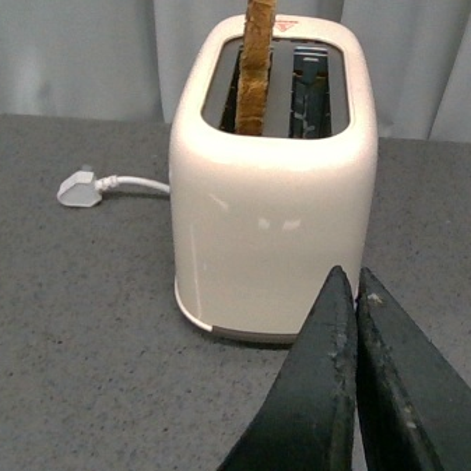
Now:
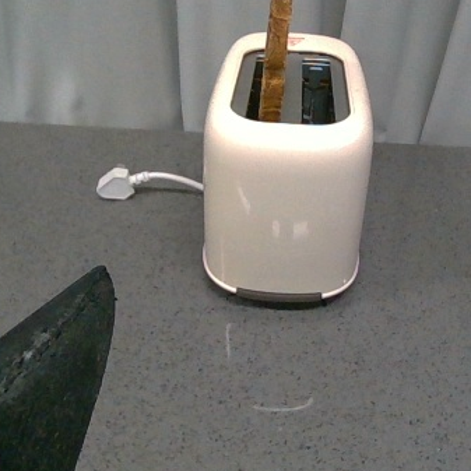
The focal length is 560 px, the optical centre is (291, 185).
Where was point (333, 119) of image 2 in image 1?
[328, 128]
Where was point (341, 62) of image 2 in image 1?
[341, 52]
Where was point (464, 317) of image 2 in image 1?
out of view
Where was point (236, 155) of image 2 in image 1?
[209, 174]
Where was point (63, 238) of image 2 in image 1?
[16, 255]
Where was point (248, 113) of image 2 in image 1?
[223, 122]
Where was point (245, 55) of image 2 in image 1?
[225, 43]
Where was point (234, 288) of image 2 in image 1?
[209, 326]
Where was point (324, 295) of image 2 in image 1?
hidden
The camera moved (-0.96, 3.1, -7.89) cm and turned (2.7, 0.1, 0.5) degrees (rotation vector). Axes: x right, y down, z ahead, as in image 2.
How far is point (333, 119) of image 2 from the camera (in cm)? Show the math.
Same point in image 1: (328, 128)
Lens distortion: small
Without the rotation = (328, 128) rotated by (-2.7, -0.1, -0.5) degrees = (327, 154)
Disparity in y = 154 - 119 = 35 px
Pixels from centre = 154 - 185 = -31 px
Depth = (focal length * move down - pixels from centre * move ahead) / disparity = (560 * 3.1 - (-31) * (-7.89)) / 35 = (1736 - 244.59) / 35 = 1491.41 / 35 = 42.6 cm
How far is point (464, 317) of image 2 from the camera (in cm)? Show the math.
Same point in image 1: out of view, so can't triangulate
Depth ≈ 47.3 cm
